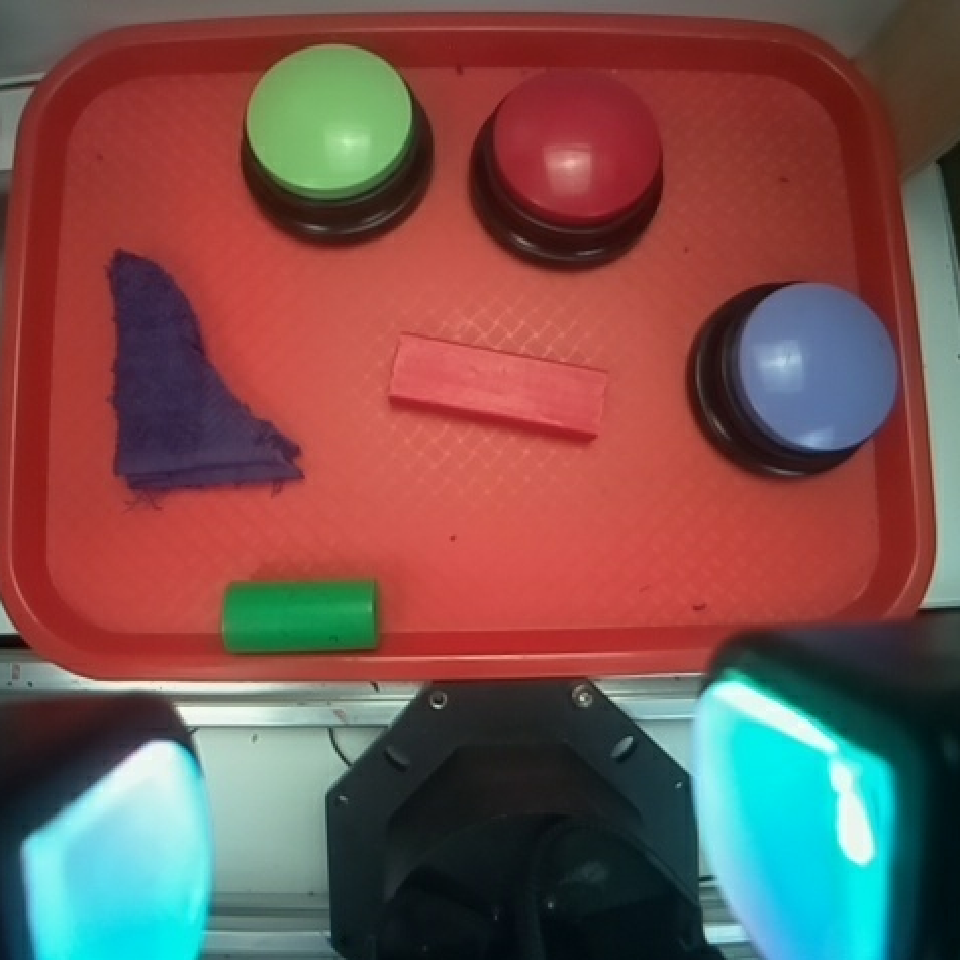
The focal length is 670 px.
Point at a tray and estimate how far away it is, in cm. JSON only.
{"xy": [524, 554], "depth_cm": 29.4}
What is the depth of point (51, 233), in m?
0.30
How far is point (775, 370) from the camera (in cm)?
26.4
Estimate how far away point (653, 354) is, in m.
0.30
